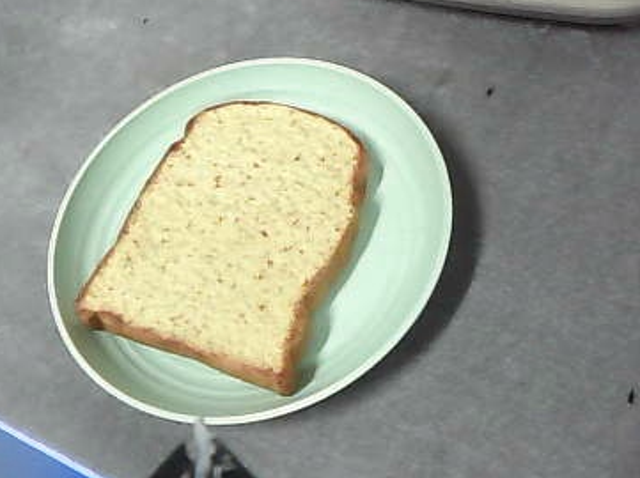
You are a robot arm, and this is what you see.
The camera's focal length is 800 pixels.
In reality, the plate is 0.196 meters wide.
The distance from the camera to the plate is 0.365 meters.
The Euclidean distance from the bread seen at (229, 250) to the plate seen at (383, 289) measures 0.074 meters.
